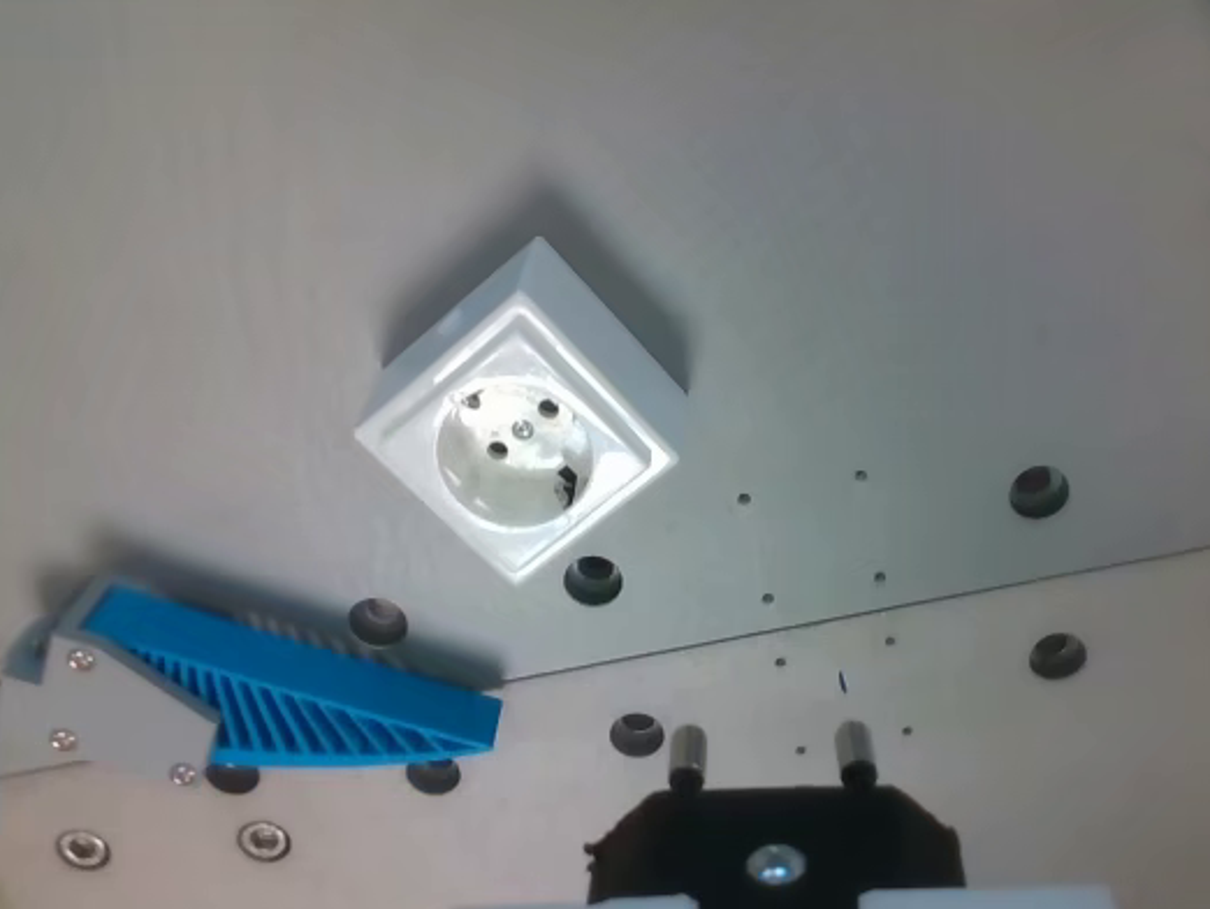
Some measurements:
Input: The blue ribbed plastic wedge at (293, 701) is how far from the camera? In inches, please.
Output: 17 in
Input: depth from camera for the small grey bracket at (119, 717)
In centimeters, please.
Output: 41 cm
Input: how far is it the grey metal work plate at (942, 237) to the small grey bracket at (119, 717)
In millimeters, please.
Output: 273 mm
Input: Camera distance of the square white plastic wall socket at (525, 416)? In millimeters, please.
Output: 376 mm
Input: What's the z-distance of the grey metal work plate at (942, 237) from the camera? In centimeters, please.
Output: 39 cm
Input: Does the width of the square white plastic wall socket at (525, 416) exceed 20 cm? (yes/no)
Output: No
